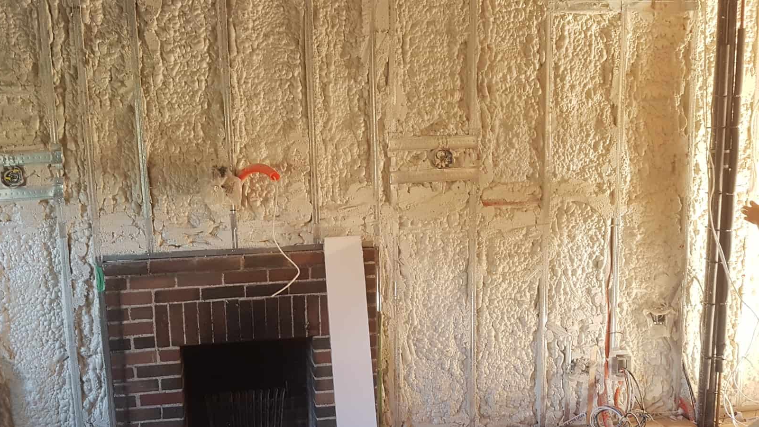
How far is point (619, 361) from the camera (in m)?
2.443
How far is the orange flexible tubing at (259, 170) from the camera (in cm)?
205.3
